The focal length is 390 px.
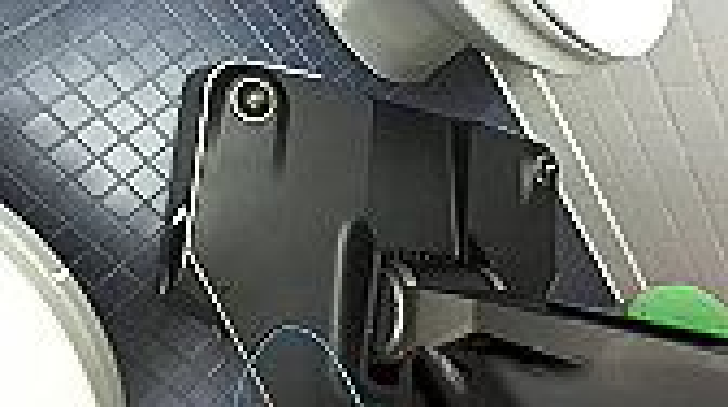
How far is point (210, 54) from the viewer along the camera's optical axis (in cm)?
71.7

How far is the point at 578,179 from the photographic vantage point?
114.7 centimetres

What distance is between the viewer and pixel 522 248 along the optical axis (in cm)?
68.6

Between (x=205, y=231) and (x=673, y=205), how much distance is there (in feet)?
3.612

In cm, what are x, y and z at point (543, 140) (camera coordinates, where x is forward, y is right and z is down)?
(111.6, 53.1, -21.1)

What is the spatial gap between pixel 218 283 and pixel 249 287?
3.5 cm

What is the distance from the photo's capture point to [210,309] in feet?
1.590

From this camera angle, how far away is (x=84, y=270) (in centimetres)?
64.4

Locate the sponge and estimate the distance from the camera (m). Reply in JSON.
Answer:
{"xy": [682, 309], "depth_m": 0.388}

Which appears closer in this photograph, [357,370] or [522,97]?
[357,370]

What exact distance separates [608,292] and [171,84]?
1464 millimetres

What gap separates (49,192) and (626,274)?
1547 millimetres

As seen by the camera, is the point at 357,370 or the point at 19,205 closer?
the point at 357,370

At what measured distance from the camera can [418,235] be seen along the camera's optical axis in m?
0.612

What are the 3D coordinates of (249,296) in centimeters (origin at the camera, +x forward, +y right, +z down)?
(45.8, -13.0, 9.8)

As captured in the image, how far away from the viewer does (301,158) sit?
1.668 feet

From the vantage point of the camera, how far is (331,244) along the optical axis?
0.513 meters

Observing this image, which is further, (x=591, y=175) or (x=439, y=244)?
(x=591, y=175)
